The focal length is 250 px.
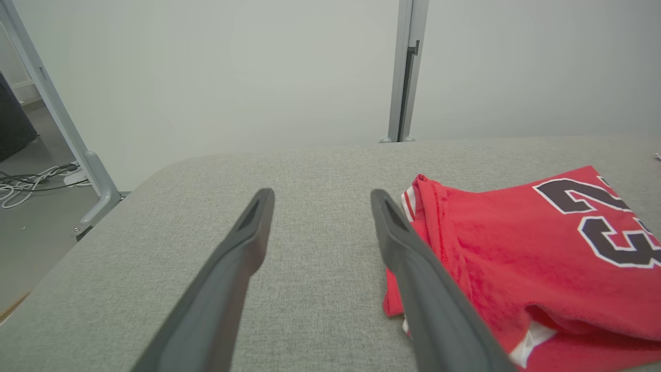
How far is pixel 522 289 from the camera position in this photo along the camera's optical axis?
0.529 ft

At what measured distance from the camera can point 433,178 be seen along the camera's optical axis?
1.121ft

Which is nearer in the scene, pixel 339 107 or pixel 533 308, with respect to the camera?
pixel 533 308

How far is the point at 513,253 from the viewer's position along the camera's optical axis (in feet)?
0.61

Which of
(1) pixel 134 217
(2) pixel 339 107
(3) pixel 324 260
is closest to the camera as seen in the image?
(3) pixel 324 260

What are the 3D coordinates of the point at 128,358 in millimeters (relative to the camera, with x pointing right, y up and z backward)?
(-150, -136, -178)

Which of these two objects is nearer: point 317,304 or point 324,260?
point 317,304

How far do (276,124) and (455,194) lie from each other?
0.62 meters

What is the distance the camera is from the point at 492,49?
638 mm

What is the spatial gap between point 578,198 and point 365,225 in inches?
7.55

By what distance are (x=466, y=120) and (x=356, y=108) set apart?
1.083ft

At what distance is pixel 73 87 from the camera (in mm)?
723

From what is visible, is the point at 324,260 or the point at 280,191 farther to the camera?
the point at 280,191

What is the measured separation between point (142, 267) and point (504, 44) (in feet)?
2.83

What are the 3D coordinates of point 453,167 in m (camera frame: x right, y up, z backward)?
(0.180, 0.015, -0.364)

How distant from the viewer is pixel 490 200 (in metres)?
0.24

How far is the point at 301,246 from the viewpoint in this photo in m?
0.26

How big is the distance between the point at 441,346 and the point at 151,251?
1.013 ft

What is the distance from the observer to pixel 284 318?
197 mm

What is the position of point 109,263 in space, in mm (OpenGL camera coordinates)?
(-234, -92, -260)

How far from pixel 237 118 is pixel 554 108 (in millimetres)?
940

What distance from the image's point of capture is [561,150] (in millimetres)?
397

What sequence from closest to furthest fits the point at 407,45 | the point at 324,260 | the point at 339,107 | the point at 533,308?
the point at 533,308 → the point at 324,260 → the point at 407,45 → the point at 339,107
